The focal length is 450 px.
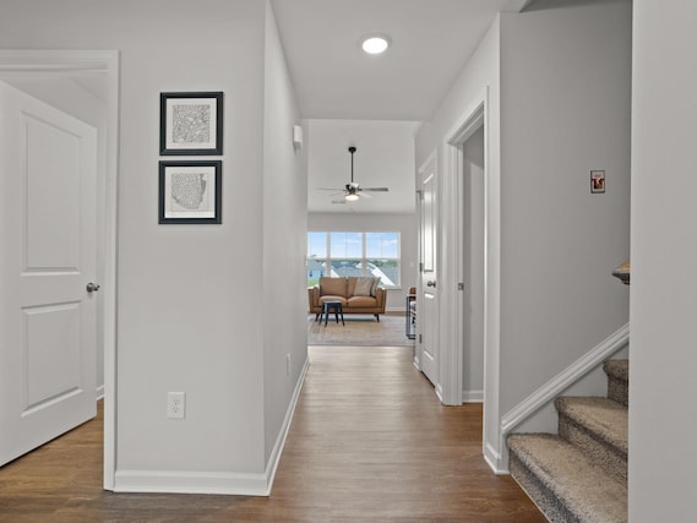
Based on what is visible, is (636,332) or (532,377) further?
(532,377)

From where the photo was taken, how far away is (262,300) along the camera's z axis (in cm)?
205

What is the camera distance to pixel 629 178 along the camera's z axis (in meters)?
2.29

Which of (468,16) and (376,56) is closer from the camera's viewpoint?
(468,16)

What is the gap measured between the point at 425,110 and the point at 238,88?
7.27ft

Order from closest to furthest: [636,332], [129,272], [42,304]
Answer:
[636,332] < [129,272] < [42,304]

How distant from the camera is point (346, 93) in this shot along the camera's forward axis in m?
3.48

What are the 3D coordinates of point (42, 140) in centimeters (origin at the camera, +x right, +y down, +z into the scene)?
(-175, -69, 253)

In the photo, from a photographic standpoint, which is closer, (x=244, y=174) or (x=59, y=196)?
(x=244, y=174)

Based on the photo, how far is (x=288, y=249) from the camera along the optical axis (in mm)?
3036

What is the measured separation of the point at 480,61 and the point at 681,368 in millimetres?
2149

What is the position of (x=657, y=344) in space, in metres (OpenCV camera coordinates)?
(0.74, 0.20, 1.08)

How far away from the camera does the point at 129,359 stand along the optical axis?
2.05 meters

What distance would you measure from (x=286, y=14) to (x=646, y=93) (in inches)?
72.4

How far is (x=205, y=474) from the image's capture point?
2027 mm

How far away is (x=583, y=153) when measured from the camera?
2.29 m

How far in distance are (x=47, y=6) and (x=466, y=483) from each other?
117 inches

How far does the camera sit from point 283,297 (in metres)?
2.77

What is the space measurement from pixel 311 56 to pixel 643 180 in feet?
7.41

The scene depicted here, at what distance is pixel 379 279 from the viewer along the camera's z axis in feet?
30.5

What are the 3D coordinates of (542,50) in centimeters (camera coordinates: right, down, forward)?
(98, -107, 229)

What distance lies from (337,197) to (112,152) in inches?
285

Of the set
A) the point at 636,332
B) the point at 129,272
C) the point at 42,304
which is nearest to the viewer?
the point at 636,332
